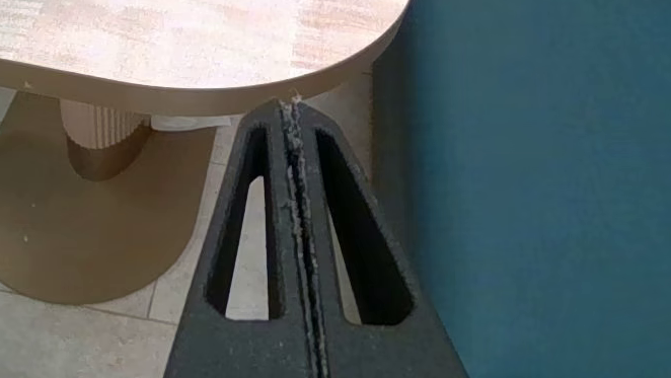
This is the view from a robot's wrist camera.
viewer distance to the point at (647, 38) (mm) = 908
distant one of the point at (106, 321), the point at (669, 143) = point at (106, 321)
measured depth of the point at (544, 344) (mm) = 607
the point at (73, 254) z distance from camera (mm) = 1036
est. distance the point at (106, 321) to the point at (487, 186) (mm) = 609
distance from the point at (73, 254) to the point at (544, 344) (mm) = 747
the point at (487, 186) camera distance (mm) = 689
